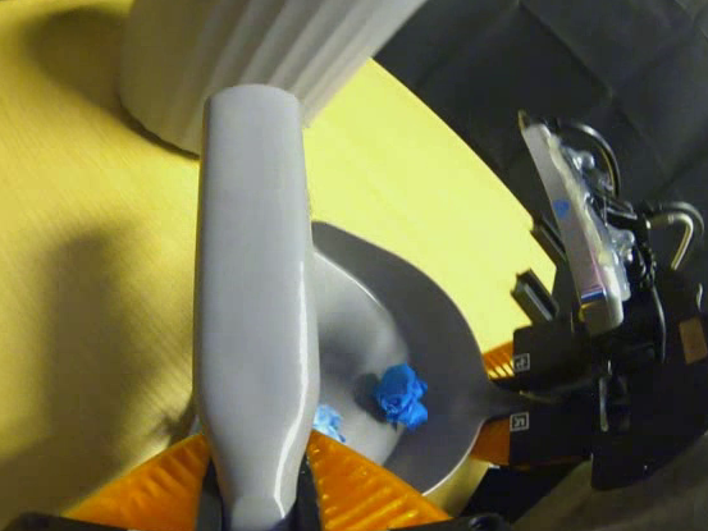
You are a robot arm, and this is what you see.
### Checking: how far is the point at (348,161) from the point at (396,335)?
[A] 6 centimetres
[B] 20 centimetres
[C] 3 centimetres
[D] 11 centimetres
B

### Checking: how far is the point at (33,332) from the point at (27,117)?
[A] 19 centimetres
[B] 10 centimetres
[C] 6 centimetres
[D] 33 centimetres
A

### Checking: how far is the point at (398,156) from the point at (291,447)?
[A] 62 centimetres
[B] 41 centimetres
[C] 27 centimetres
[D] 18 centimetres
B

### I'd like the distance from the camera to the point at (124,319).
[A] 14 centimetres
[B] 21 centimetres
B

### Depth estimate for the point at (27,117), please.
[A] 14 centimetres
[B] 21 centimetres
B

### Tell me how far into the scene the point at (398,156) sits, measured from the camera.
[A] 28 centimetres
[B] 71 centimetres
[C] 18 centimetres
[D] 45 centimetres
D

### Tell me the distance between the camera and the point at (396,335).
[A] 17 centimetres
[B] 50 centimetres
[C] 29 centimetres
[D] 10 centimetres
C

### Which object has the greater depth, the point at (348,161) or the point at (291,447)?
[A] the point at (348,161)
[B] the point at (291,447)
A

